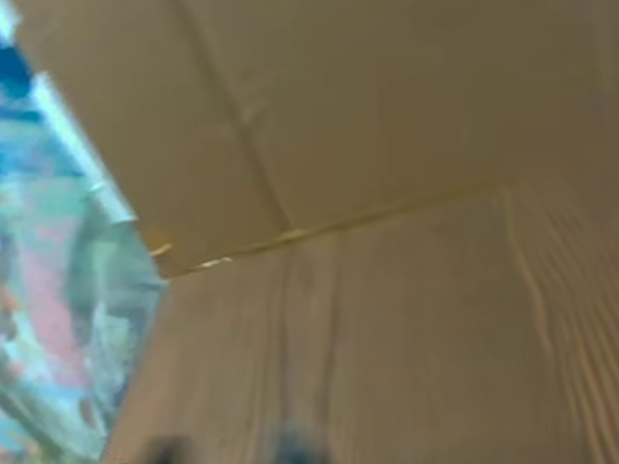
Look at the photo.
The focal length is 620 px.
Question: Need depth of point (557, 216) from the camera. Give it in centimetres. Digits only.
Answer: 68.3

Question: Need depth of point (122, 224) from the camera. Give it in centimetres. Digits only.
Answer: 86.4

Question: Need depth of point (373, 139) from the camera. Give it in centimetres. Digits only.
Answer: 76.0

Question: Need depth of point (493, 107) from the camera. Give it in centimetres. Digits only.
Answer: 72.9

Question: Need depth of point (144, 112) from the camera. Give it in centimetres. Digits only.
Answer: 76.3

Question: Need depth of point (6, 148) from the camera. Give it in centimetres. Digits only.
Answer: 81.1

